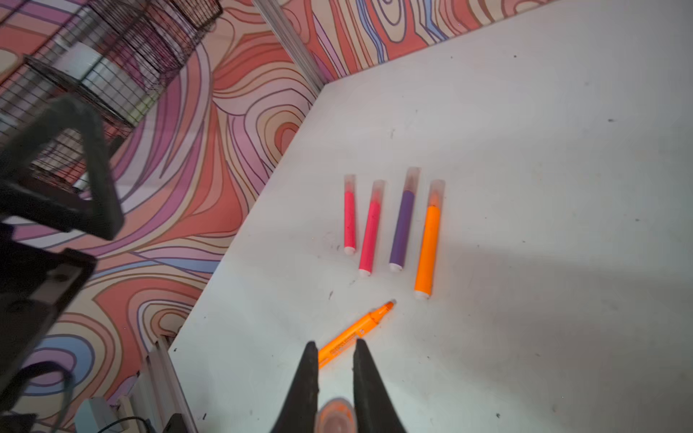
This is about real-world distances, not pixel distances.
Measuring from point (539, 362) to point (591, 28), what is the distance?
0.359m

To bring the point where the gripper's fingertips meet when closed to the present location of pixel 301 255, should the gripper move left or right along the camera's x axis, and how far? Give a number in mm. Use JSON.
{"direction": "left", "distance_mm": 49}

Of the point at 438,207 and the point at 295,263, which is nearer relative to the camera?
the point at 438,207

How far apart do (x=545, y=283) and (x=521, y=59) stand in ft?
0.945

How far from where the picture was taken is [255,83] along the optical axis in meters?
0.607

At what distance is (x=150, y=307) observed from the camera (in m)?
0.515

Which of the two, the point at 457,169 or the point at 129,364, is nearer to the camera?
the point at 457,169

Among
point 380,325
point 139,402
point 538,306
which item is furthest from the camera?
point 139,402

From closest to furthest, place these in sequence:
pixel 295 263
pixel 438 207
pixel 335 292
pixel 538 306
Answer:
pixel 538 306 → pixel 438 207 → pixel 335 292 → pixel 295 263

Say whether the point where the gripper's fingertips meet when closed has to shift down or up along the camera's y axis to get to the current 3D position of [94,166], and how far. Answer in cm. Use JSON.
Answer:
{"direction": "up", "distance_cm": 7.6}

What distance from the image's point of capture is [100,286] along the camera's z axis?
0.458m

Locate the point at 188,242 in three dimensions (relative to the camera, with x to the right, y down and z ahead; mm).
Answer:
(-326, 56, 551)

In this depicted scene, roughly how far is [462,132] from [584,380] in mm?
260

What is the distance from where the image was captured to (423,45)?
1.666 ft

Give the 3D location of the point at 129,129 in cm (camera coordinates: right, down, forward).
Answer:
(-30.0, -12.0, 35.9)

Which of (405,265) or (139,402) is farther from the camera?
(139,402)

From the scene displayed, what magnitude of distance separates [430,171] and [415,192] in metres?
0.034

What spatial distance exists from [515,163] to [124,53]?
0.619 meters

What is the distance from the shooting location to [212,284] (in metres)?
0.508

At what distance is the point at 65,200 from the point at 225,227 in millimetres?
470

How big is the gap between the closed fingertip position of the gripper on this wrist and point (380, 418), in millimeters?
38

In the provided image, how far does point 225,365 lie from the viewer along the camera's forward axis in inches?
14.49

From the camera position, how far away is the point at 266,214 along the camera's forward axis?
517mm

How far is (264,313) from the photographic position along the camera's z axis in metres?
0.373

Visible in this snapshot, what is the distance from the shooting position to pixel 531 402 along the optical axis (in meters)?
0.170

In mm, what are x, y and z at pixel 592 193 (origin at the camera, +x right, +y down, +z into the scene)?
(223, -18, 207)

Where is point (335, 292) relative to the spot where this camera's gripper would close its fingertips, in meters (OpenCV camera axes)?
(0.004, 0.042, 0.220)
